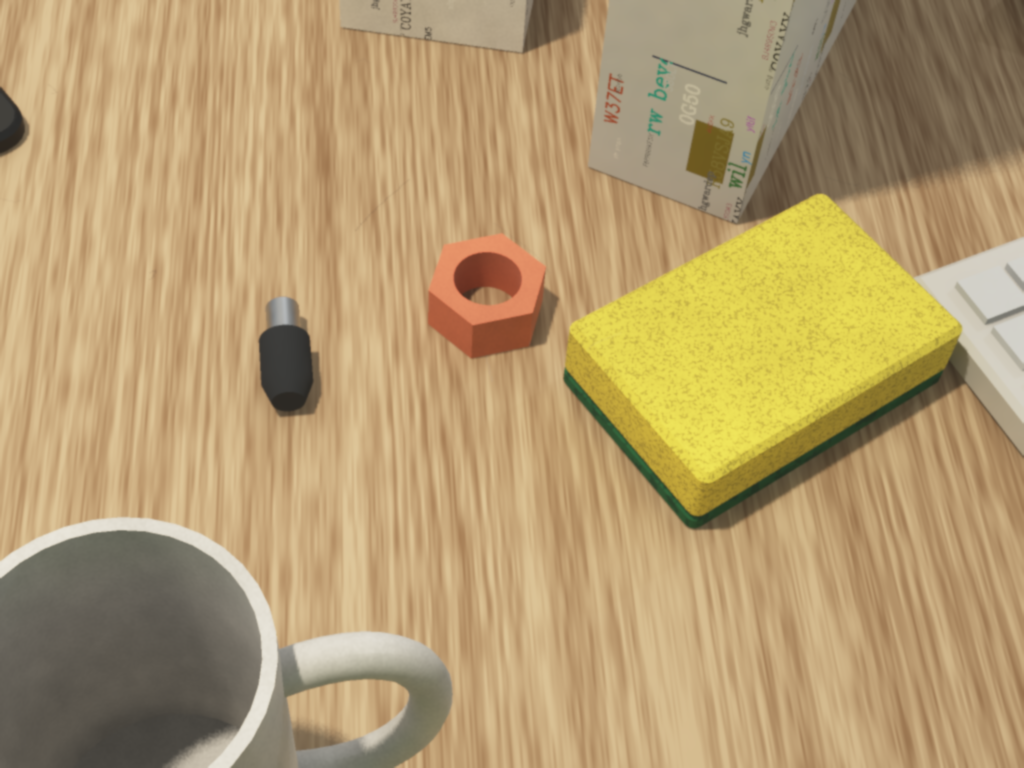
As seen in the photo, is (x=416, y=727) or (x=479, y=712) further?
(x=479, y=712)

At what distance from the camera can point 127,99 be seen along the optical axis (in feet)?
1.728

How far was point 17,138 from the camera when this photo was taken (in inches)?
20.05

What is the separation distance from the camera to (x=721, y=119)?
47.5 cm

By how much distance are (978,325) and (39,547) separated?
28.8 centimetres

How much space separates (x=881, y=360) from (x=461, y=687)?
0.497 ft

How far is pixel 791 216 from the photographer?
474 mm

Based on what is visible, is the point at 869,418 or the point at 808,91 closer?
the point at 869,418

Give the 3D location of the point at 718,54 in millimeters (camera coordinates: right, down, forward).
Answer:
(61, -97, 457)

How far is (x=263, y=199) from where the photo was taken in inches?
19.83

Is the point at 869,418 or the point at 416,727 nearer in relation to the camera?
the point at 416,727

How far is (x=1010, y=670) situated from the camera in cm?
41.9

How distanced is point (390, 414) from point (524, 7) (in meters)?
0.162

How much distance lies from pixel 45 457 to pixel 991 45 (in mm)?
361

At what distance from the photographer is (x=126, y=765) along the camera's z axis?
0.387 meters

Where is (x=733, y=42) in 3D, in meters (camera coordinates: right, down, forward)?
(0.065, -0.099, 0.451)

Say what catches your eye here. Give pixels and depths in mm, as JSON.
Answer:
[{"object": "plug", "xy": [285, 356], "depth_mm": 449}, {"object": "sponge", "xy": [757, 357], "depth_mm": 442}]

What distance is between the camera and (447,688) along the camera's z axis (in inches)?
13.45
